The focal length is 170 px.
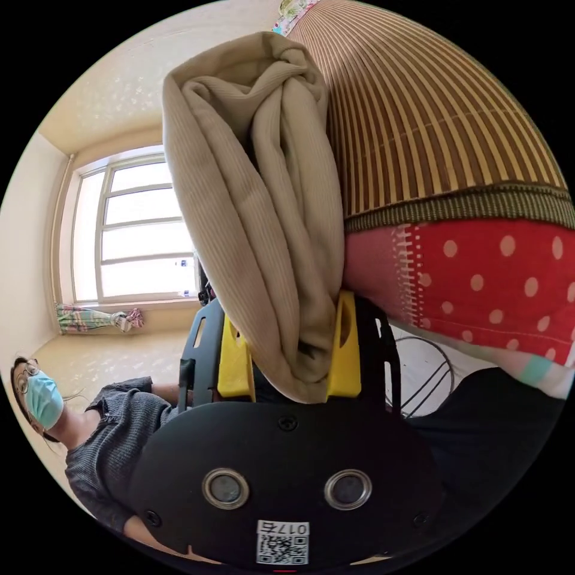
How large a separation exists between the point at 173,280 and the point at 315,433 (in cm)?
208.4

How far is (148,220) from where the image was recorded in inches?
55.00

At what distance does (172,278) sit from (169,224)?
2.029 feet

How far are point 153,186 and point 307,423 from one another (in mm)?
2418

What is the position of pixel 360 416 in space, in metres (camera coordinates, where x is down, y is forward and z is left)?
(0.041, 0.044, -0.024)

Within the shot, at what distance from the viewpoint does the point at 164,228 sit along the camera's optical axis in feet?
4.97

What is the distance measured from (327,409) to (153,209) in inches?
90.58

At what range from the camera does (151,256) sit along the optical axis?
1499 mm

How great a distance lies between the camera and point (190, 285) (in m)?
1.73

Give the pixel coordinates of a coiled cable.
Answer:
(424,377)

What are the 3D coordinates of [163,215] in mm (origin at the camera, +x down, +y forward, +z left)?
(-888, 1482, 1419)

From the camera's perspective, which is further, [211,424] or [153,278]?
[153,278]

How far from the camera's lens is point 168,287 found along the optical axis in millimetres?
1636

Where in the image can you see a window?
(144, 227)

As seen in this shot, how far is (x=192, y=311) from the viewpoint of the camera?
168.7cm

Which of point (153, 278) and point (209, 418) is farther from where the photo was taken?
point (153, 278)

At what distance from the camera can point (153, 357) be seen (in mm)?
1083

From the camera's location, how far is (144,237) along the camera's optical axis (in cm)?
143.0

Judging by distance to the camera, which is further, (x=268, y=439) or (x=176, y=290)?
(x=176, y=290)
